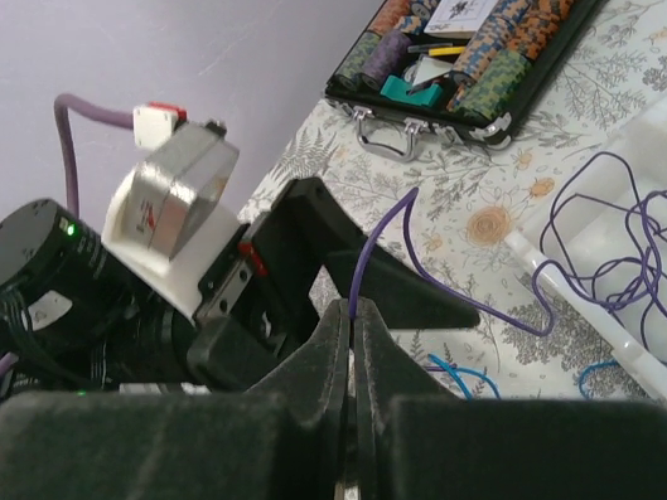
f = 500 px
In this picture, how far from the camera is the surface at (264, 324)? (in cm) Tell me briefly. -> Maybe 24.5 centimetres.
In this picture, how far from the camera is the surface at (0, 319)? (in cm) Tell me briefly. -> Maybe 22.7 centimetres.
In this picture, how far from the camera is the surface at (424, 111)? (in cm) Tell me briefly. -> Maybe 49.2 centimetres.
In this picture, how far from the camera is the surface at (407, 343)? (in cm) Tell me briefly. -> Maybe 42.6 centimetres.
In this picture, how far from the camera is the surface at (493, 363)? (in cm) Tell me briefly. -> Maybe 36.7 centimetres.
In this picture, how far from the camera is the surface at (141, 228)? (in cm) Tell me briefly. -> Maybe 19.6 centimetres.
